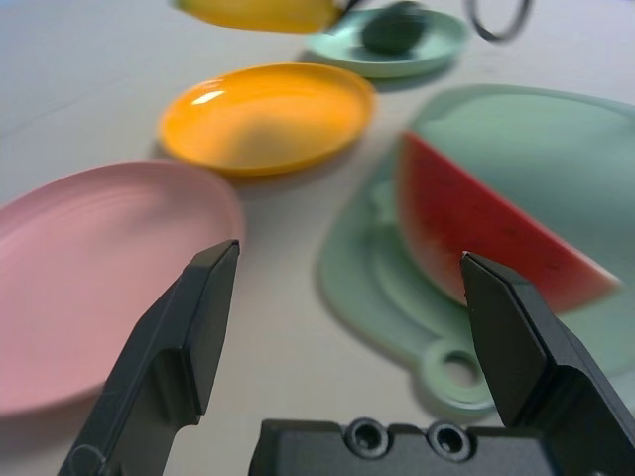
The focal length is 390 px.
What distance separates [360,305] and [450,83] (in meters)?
0.304

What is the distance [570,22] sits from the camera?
1.680ft

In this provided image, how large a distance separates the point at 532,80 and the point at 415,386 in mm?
366

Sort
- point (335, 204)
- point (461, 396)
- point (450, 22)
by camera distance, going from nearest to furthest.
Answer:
point (461, 396) → point (335, 204) → point (450, 22)

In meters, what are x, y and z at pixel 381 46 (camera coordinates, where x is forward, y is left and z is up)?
(0.483, -0.079, 0.241)

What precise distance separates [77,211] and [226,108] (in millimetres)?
186

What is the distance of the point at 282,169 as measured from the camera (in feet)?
1.042

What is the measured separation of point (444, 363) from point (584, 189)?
173 millimetres

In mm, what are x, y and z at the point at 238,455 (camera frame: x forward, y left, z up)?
(183, 37, -102)

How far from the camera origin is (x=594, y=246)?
23.8 cm

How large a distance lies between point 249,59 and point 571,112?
1.239 ft

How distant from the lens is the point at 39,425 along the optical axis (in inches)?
7.89

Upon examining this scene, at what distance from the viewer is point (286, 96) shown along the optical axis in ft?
1.410

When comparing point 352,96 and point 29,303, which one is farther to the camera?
point 352,96

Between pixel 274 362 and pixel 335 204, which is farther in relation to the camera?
pixel 335 204

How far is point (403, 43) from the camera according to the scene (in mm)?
472

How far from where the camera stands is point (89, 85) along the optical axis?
51.8 centimetres

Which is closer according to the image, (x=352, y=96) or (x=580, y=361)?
(x=580, y=361)

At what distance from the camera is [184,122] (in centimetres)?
38.8

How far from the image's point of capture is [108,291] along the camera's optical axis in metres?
0.257

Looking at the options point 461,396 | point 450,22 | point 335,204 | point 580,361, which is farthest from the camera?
point 450,22

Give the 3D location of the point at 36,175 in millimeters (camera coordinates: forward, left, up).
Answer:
(381, 276, 64)

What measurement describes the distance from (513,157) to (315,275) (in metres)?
0.191
